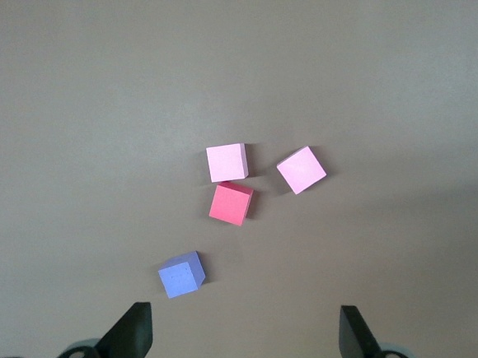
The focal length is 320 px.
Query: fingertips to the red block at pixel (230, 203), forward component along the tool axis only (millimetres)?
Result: Approximately 403 millimetres.
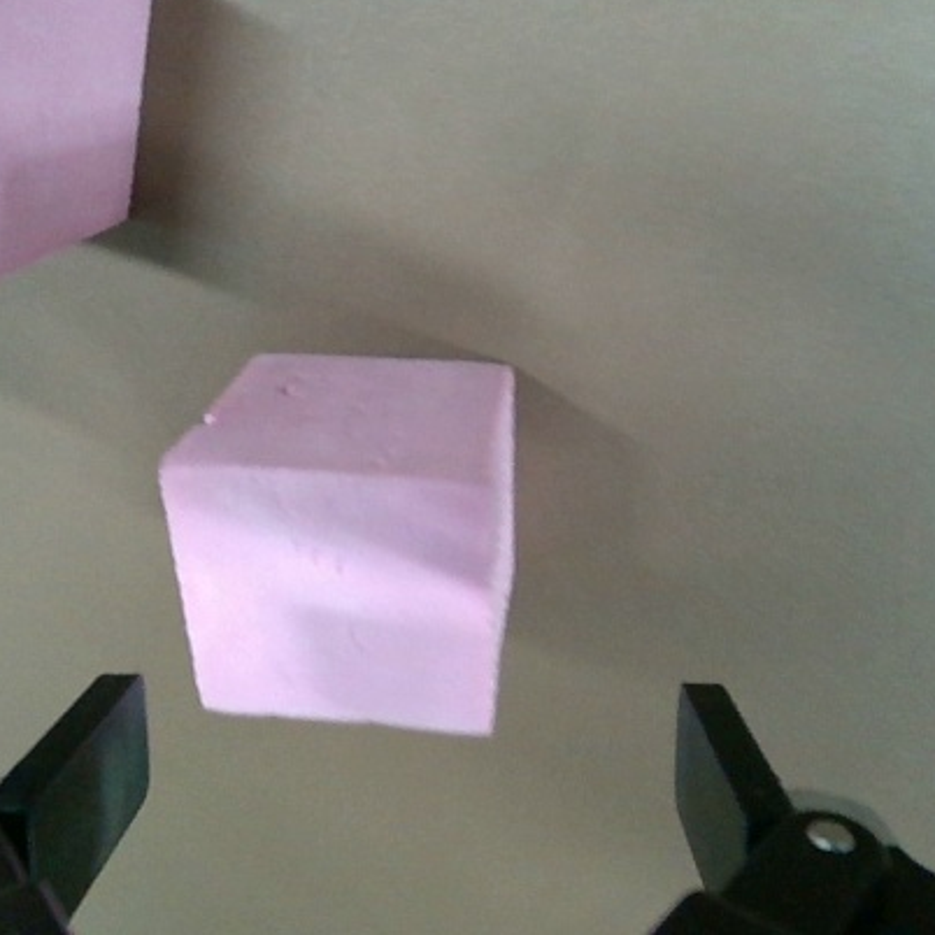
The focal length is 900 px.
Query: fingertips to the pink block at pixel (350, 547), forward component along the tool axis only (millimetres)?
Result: Approximately 9 millimetres.
